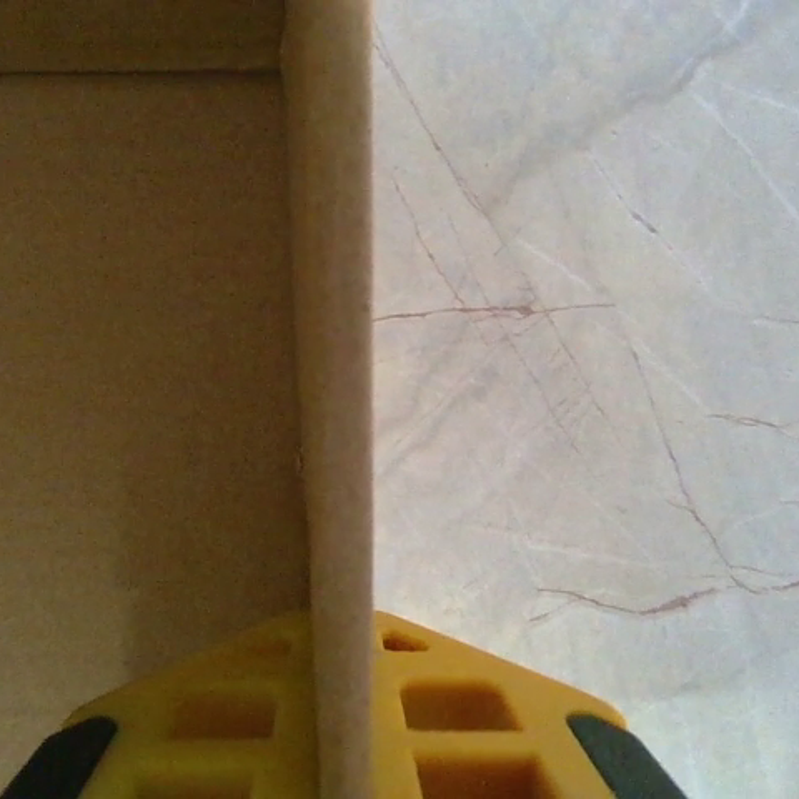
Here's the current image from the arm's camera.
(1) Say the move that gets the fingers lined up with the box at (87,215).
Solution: The offset is 3.6 cm to the left and 5.5 cm up.
